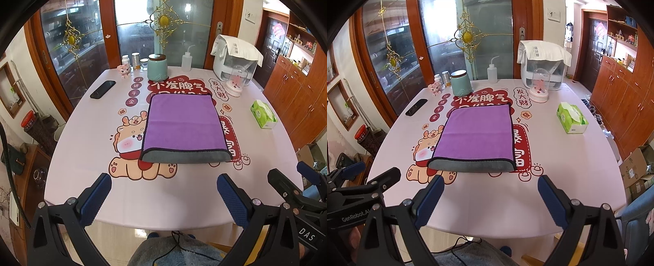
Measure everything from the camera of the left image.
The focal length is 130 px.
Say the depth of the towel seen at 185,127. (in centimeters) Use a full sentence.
The distance between the lens and the towel seen at 185,127 is 44.7 centimeters.
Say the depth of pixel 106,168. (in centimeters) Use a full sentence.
The distance between the lens and pixel 106,168 is 35.8 centimeters.
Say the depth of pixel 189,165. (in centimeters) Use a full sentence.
The distance between the lens and pixel 189,165 is 37.1 centimeters.
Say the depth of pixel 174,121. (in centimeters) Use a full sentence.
The distance between the lens and pixel 174,121 is 46.2 centimeters.
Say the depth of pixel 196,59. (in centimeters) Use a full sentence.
The distance between the lens and pixel 196,59 is 75.5 centimeters.
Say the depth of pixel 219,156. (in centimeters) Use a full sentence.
The distance between the lens and pixel 219,156 is 37.0 centimeters.
